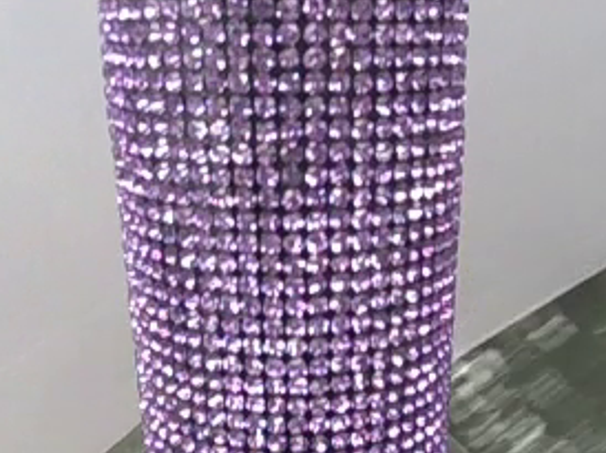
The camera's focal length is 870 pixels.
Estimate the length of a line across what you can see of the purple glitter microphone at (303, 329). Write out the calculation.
Real size ≈ 3.7 cm
Edge pixels: (133, 329), (452, 329)
Size in pixels = 452 − 133 = 319 px
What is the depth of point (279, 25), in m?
0.083
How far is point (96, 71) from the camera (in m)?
0.507
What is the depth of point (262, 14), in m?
0.083
